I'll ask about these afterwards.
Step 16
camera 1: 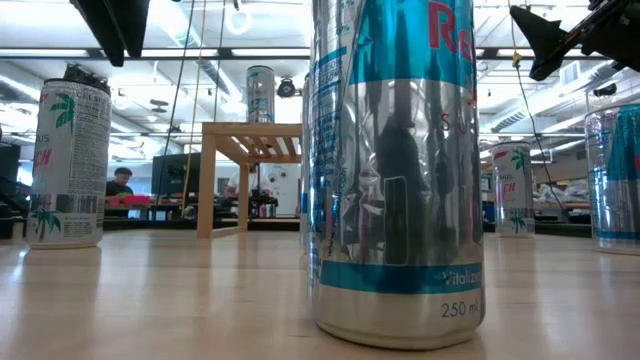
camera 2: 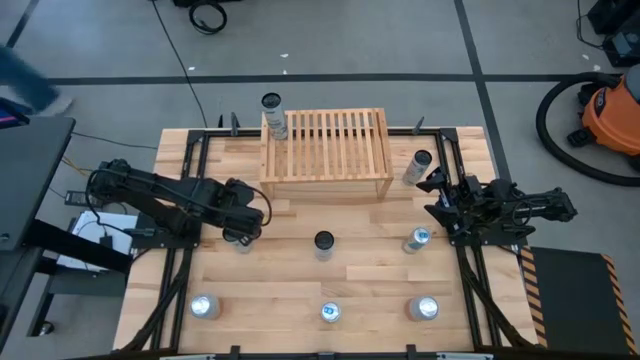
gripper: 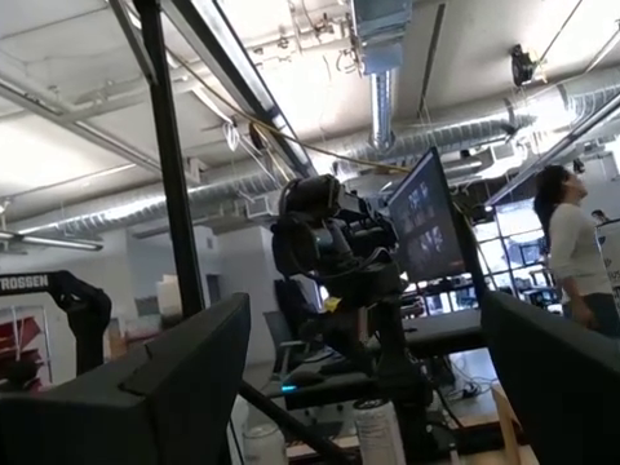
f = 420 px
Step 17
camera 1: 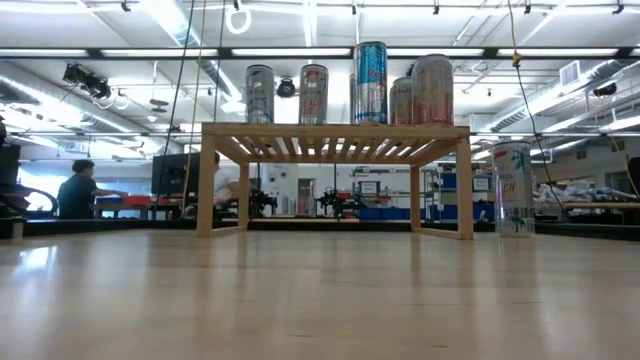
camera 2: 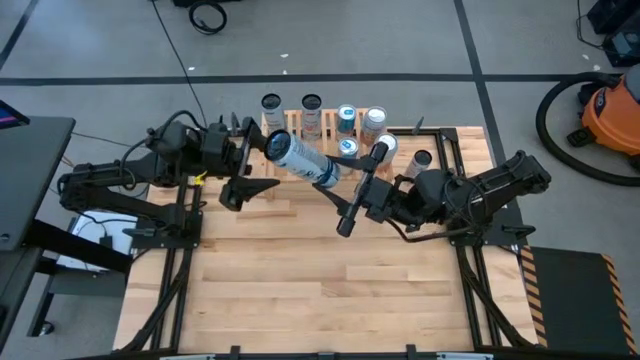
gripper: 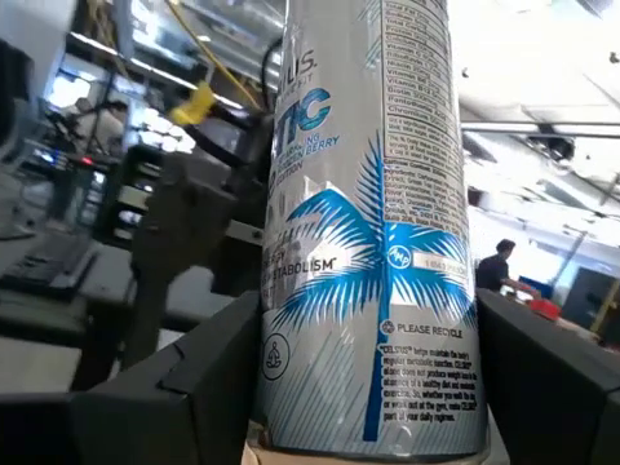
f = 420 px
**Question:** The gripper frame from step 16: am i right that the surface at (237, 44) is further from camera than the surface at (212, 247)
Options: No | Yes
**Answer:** No

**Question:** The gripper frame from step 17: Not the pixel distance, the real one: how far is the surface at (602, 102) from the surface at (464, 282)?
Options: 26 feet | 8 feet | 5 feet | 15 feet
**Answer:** 15 feet

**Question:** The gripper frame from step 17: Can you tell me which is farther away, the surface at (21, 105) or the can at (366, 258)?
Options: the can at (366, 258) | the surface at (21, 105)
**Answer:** the surface at (21, 105)

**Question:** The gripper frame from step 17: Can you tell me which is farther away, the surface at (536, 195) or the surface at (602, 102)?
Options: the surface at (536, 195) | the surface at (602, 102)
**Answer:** the surface at (536, 195)

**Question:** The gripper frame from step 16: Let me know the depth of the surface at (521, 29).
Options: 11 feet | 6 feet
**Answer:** 11 feet

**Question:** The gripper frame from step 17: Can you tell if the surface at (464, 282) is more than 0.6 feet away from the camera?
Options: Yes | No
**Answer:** No

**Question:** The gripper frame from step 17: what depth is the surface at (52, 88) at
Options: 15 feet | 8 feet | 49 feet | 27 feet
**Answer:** 15 feet

